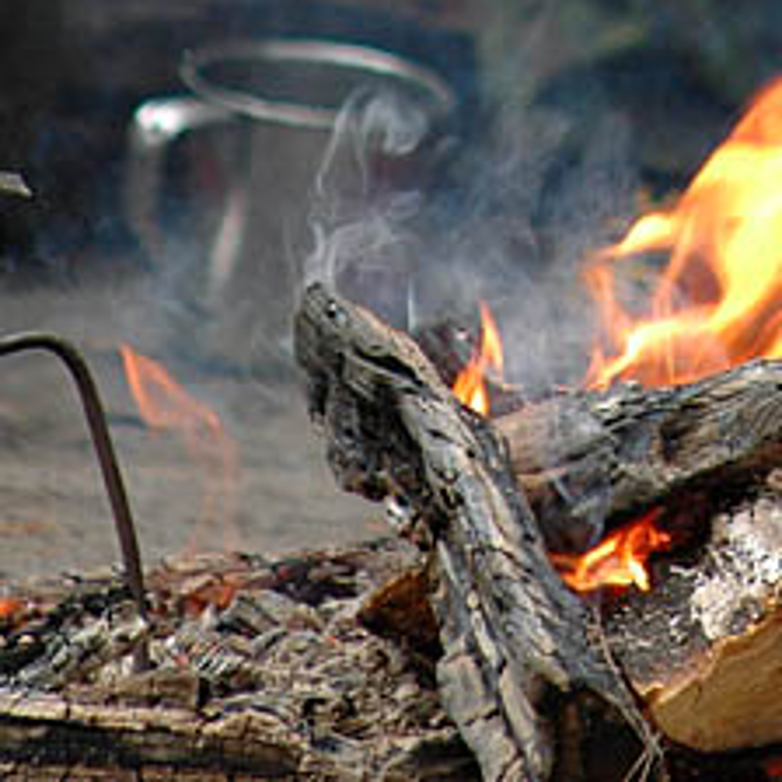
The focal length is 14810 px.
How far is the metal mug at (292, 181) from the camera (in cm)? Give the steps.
Edge pixels: (277, 40), (277, 371)
Physical size: about 15.6 cm
Apparent size = 371 - 40 = 331 px
Distance = focal length * physical size / apparent size = 14810 * 15.6 / 331 = 698.0 cm
